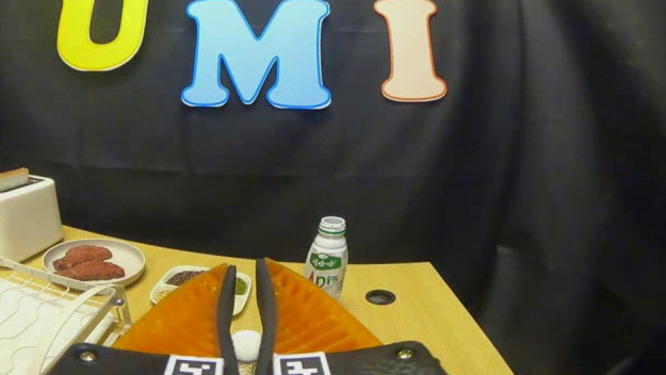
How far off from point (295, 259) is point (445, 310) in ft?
1.343

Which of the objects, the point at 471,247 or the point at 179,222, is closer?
the point at 179,222

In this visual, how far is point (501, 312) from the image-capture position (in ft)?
2.499

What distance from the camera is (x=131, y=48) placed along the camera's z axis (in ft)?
2.118

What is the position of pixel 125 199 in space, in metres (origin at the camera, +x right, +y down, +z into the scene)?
(-0.496, 0.052, 0.744)

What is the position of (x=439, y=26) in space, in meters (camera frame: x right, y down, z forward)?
(0.285, -0.429, 0.748)

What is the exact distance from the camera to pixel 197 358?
2.79 inches

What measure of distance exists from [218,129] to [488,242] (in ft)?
2.500

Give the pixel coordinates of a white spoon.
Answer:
[247, 346]

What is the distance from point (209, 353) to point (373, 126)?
745 millimetres

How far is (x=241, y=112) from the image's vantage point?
736mm

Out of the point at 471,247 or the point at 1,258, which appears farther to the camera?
the point at 471,247

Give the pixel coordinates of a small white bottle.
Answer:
(326, 256)

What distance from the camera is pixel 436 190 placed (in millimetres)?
834

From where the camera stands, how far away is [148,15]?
2.071 feet

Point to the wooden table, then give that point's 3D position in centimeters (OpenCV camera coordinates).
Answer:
(443, 337), at (18.1, 26.6, 47.1)

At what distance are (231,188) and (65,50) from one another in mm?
587

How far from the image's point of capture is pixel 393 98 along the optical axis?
0.774 m

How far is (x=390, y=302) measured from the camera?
1.909 feet

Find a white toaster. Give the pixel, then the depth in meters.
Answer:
(12, 213), 0.425 meters

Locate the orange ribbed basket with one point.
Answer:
(188, 320)

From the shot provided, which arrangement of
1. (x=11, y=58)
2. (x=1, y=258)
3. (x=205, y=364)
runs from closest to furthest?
(x=205, y=364) < (x=1, y=258) < (x=11, y=58)
